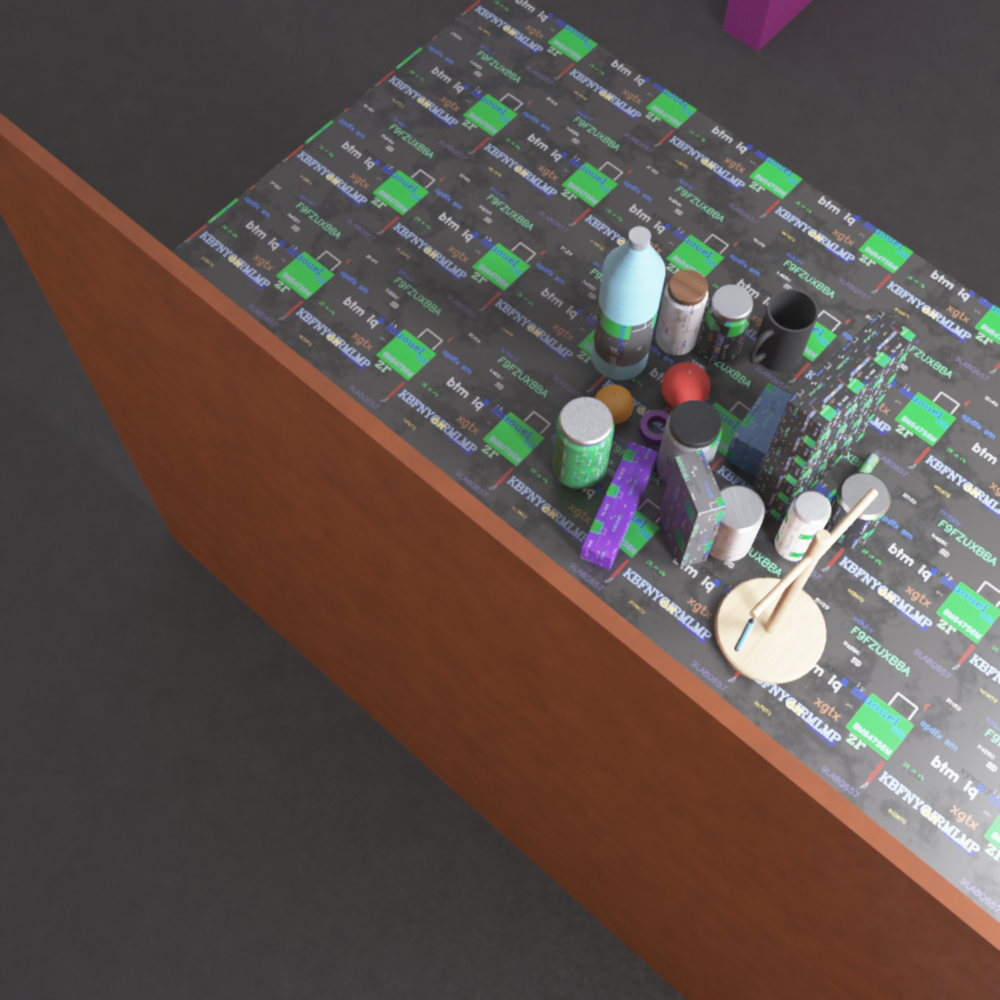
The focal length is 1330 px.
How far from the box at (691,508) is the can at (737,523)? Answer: 0.3 feet
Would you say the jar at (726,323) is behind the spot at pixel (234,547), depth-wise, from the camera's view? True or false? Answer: false
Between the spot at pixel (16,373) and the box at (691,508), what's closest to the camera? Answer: the box at (691,508)
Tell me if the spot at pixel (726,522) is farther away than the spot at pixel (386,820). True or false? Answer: false
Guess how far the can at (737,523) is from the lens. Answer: 6.1 feet
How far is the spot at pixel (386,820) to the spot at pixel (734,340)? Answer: 3.9 feet
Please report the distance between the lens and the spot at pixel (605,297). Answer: 6.2 feet
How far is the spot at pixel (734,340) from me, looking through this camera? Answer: 6.6 feet
